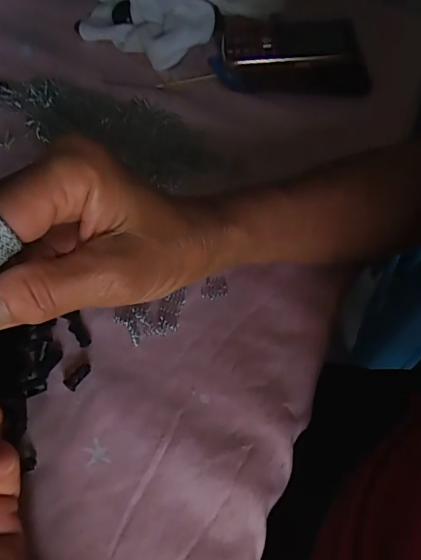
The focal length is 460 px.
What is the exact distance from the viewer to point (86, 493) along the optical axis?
0.746 ft

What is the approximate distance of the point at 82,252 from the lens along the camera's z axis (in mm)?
186

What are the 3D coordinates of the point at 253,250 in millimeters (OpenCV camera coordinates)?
(23, -16, 245)

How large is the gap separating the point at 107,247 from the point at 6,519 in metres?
0.12

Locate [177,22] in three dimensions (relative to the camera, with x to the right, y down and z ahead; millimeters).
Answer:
(-31, -242, 436)

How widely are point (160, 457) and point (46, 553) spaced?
0.07m

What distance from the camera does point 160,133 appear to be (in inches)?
15.02

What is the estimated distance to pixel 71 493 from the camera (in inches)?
8.93

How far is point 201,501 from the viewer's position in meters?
0.23

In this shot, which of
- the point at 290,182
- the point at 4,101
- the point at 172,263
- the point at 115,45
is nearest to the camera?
the point at 172,263

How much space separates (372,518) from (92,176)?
0.775 ft

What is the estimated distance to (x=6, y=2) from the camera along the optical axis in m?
0.49

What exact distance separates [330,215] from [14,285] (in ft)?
0.59

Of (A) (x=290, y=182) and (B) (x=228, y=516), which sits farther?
(A) (x=290, y=182)

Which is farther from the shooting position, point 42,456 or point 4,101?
point 4,101

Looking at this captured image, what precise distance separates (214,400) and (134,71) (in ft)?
1.05

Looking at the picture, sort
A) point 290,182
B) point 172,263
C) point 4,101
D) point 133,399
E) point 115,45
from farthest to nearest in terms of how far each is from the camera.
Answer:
point 115,45 → point 4,101 → point 290,182 → point 133,399 → point 172,263

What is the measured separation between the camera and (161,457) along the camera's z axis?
0.24m

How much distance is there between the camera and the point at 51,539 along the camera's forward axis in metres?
0.22

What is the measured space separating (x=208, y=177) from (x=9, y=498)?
0.26 m

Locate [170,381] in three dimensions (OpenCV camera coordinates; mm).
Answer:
(-23, 59, 264)

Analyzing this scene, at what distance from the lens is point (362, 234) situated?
288 millimetres

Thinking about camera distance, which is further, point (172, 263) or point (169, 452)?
point (169, 452)
